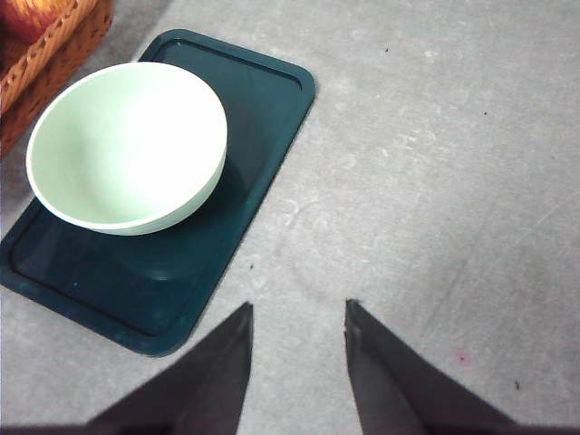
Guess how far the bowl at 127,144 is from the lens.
around 33.1 centimeters

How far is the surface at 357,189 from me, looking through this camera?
around 32.9 centimeters

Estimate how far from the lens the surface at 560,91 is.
around 36.2 centimeters

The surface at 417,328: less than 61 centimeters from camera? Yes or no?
yes

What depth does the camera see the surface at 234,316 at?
around 11.3 centimeters

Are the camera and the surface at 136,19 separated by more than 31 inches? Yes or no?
no

